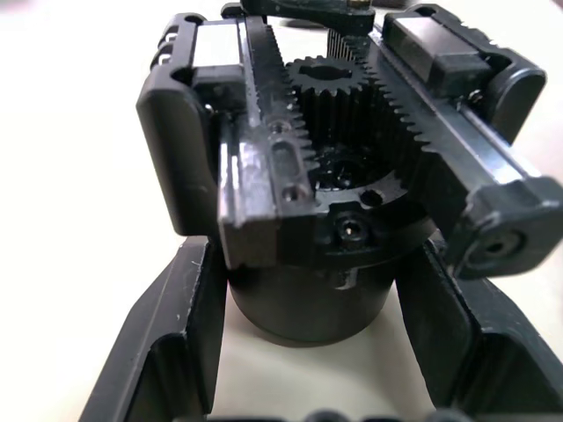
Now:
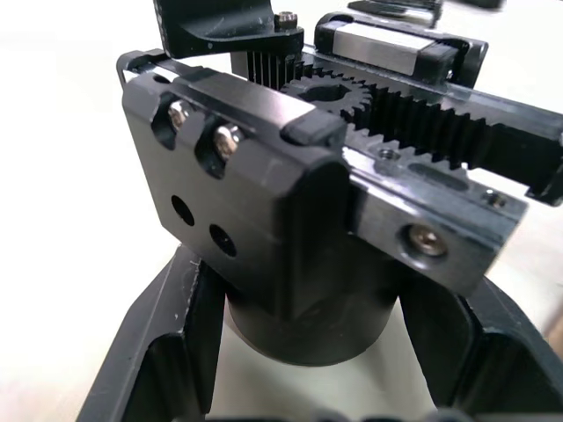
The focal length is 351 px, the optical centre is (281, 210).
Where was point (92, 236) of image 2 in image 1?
[115, 296]
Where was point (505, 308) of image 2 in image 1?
on the gripper
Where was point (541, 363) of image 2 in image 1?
on the gripper
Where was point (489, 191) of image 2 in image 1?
moved
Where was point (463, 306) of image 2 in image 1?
on the gripper
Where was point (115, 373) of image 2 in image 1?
on the gripper
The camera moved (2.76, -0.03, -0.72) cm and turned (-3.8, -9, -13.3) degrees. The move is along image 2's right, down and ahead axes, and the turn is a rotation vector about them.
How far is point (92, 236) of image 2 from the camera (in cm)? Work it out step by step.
In image 1: (115, 296)
Lens distortion: small
With the camera's turn undone = (115, 296) rotated by (3.8, 9, 13.3) degrees = (168, 236)
Disparity in x = 168 - 92 = 76 px
Pixels from centre = 168 - 281 = -113 px
Depth = (focal length * move right - pixels from centre * move ahead) / disparity = (351 * 2.76 - (-113) * (-0.72)) / 76 = (968.76 - 81.36) / 76 = 887.4 / 76 = 11.7 cm
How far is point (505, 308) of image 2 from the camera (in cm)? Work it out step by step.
In image 1: it moves with the camera, so can't triangulate
Depth: about 6.2 cm
